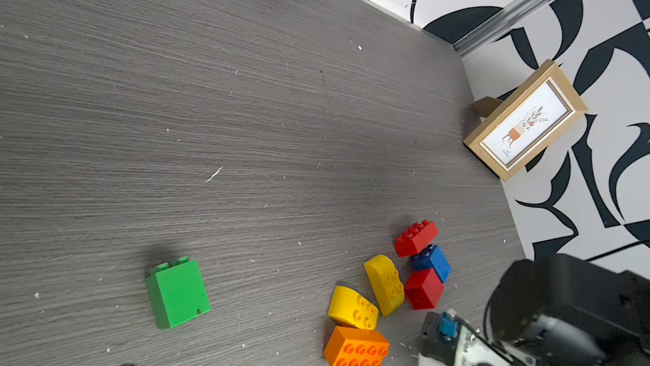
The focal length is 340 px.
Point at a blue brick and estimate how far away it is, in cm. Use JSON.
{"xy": [429, 258], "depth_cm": 44.8}
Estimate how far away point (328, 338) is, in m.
0.35
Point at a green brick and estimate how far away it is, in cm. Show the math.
Location: (176, 284)
Edges: (168, 263), (185, 321)
Span in the image = √((185 - 168)² + (321 - 263)²) = 60 px
True span ≈ 4.2 cm
Depth = focal length · true span / span in the image = 340 · 4.2 / 60 = 23.8 cm
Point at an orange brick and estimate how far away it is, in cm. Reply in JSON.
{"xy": [355, 347], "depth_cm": 33.8}
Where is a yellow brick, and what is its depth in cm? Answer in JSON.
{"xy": [351, 311], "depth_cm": 35.6}
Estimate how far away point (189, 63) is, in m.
0.35
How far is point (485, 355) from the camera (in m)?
0.29
